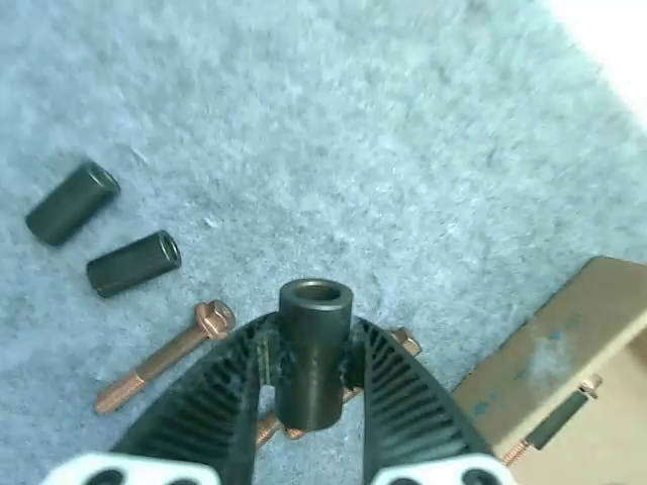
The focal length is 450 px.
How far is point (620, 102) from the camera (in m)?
0.21
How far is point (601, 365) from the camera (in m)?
0.17
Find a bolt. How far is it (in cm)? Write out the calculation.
Pixel: (214, 323)
Edges: (113, 411), (227, 306)
Span in pixels = √((227 - 113)² + (411 - 306)²) = 155 px
Physical span ≈ 7.2 cm
Distance = focal length × physical span / span in pixels = 450 × 7.2 / 155 = 20.9 cm
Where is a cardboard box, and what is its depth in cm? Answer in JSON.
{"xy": [587, 333], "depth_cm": 18.5}
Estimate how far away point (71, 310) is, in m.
0.20
